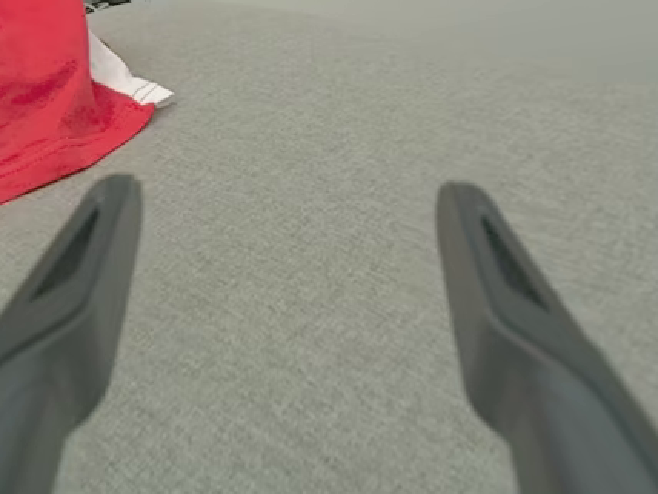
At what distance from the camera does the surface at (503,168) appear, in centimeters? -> 30.5 centimeters
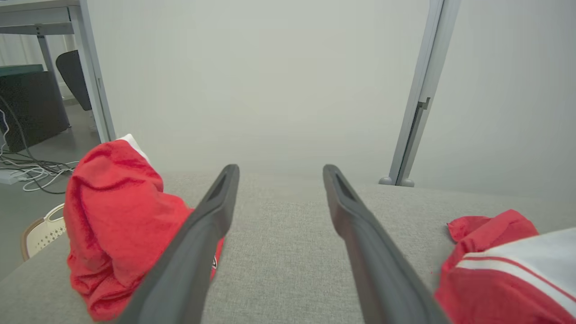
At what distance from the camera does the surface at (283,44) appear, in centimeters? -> 59.9 centimeters
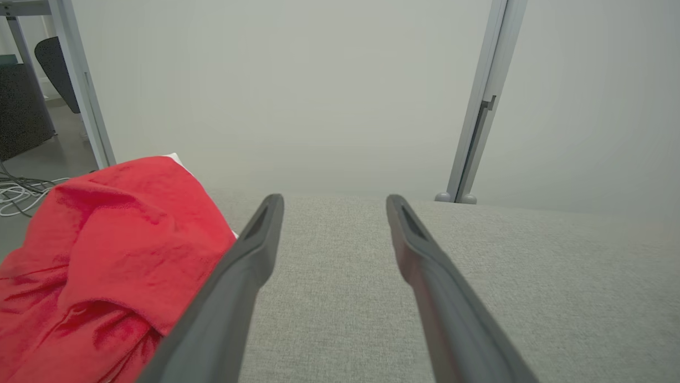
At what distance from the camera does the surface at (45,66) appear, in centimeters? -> 121.1 centimeters
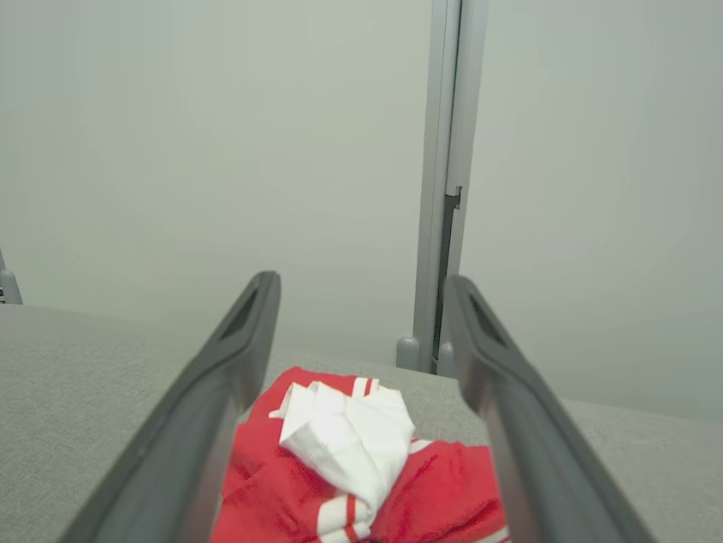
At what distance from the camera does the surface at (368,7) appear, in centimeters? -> 54.4 centimeters
